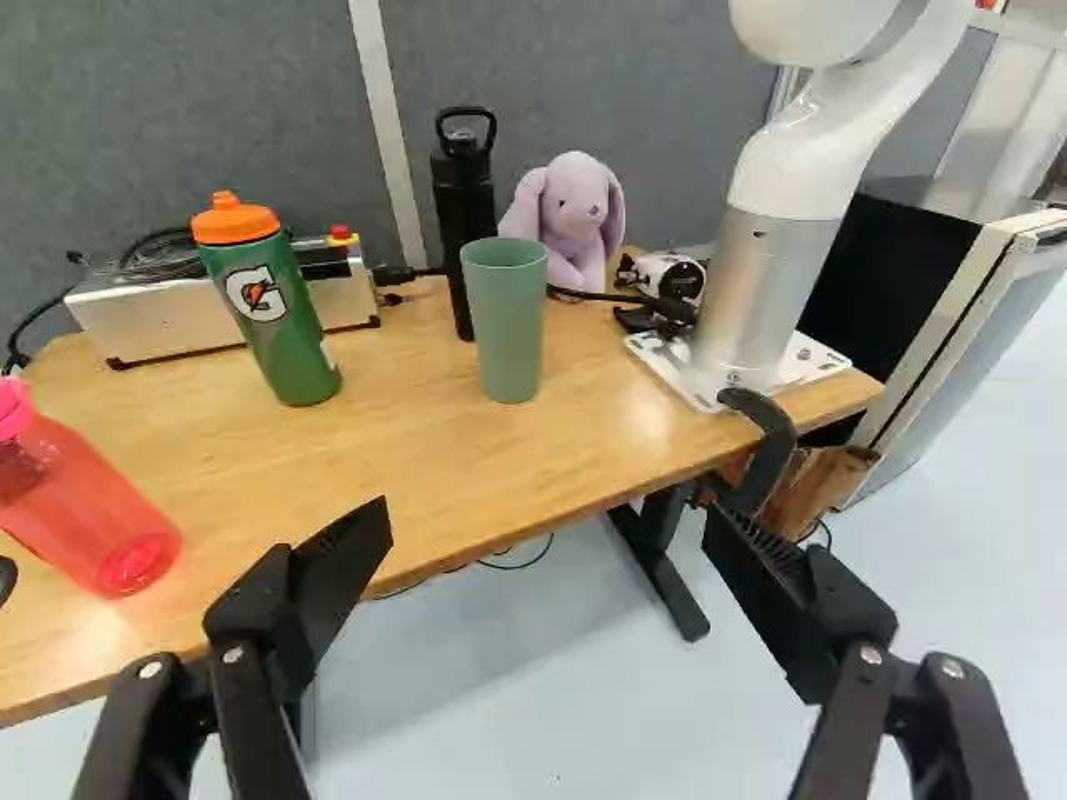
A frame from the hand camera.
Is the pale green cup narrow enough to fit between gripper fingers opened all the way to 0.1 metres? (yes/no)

yes

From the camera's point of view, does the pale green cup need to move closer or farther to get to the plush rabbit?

farther

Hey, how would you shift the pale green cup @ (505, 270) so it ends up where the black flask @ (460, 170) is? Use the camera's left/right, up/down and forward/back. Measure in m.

left 0.056 metres, up 0.134 metres and forward 0.069 metres

